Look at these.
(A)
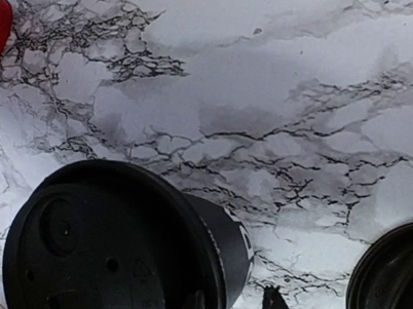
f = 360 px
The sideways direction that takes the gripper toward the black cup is left.
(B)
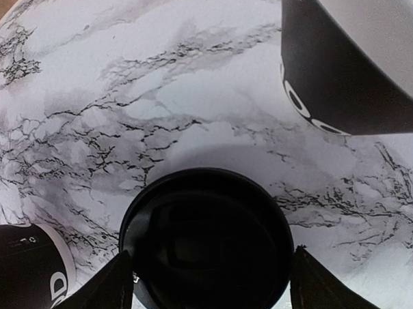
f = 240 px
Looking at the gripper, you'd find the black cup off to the left in this shot.
